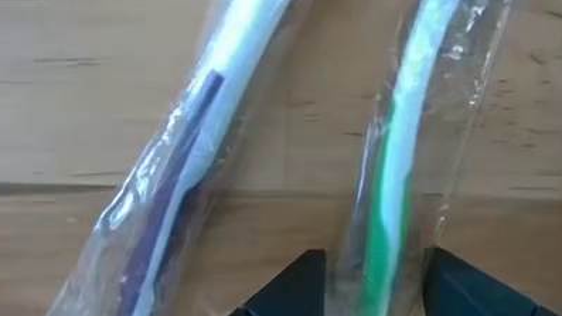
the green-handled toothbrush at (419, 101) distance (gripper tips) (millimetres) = 39
